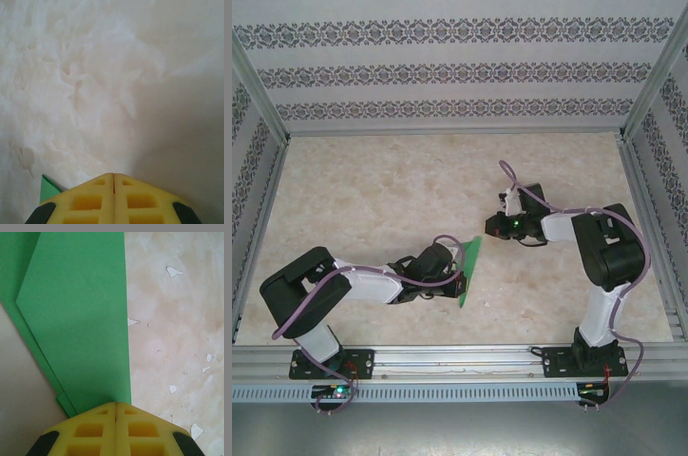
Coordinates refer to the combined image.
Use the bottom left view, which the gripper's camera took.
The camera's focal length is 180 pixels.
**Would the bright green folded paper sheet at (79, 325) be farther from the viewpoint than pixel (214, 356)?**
No.

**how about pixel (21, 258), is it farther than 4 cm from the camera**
Yes.

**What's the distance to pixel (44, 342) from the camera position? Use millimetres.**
75 mm.

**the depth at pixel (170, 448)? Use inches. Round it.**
2 in.

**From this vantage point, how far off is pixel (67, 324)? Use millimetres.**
78 mm.

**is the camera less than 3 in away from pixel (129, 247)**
No.

